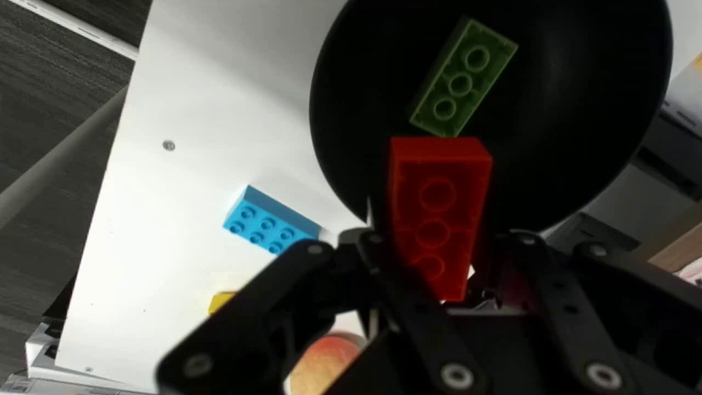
Query: If I'm looking through this camera, how far away is the red block at column 439, row 217, in centimetres?
Result: about 13.9 cm
Query: How far away from the viewer does pixel column 89, row 169 sit, in centimetres?
Result: about 118.0 cm
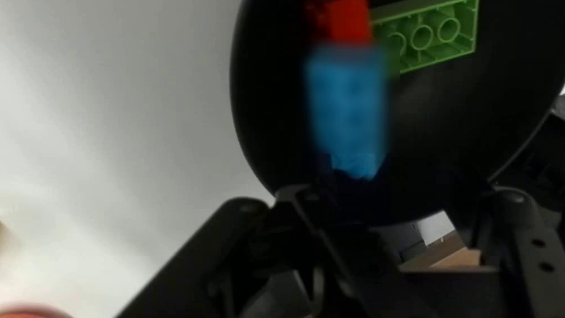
Query: If I'm looking through this camera, how far away is the red block at column 347, row 15, in centimetres?
Result: about 18.9 cm
Query: How far away from the viewer does pixel column 227, row 158 sit, in centimetres?
Result: about 25.3 cm
